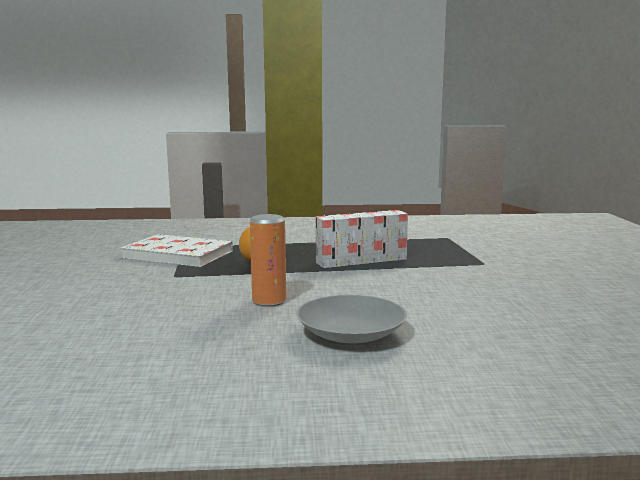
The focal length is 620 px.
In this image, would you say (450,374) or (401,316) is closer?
(450,374)

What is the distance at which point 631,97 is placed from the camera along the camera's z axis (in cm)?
442.4

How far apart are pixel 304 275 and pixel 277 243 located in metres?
0.191

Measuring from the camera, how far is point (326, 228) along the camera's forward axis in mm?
1118

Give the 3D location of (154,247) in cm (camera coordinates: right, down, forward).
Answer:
(-32.2, 1.5, 120.5)

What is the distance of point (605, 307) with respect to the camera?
931 mm

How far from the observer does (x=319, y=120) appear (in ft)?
8.800

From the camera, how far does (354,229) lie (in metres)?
1.138

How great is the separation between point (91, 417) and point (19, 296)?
17.75 inches

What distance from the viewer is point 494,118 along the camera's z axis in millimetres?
5761

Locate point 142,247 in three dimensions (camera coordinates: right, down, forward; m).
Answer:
(-0.346, 0.015, 1.205)

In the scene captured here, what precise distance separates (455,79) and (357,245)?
5490 mm

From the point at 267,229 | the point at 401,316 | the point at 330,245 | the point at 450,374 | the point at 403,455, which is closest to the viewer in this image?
the point at 403,455

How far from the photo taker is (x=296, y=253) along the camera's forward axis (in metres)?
1.238

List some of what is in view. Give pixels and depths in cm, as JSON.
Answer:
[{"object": "box", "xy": [361, 238], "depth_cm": 114.7}, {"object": "bowl", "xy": [351, 317], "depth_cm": 87.8}]

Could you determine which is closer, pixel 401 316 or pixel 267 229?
pixel 401 316

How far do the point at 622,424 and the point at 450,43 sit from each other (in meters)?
6.122

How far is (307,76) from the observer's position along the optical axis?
8.647ft
